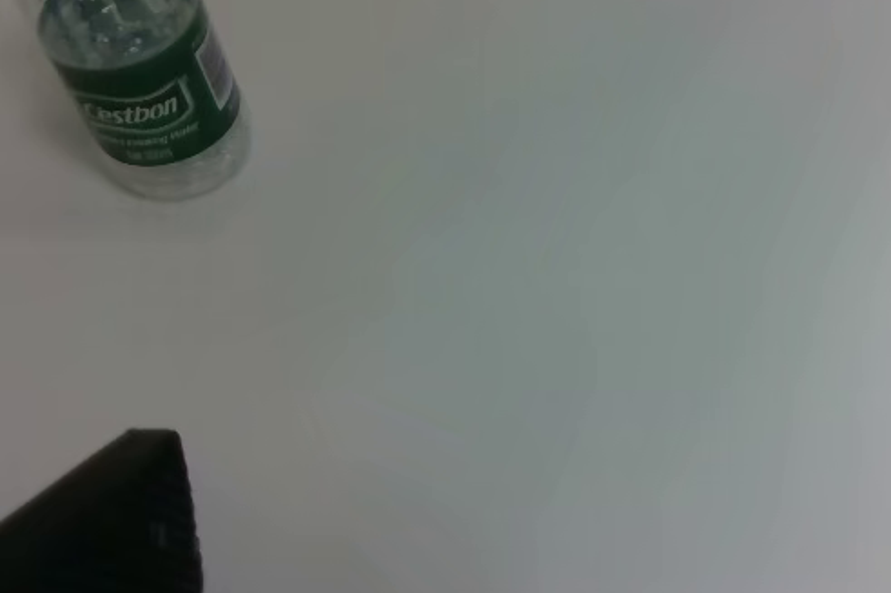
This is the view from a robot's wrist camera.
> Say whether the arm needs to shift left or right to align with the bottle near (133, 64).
Left.
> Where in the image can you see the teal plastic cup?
Teal plastic cup not visible.
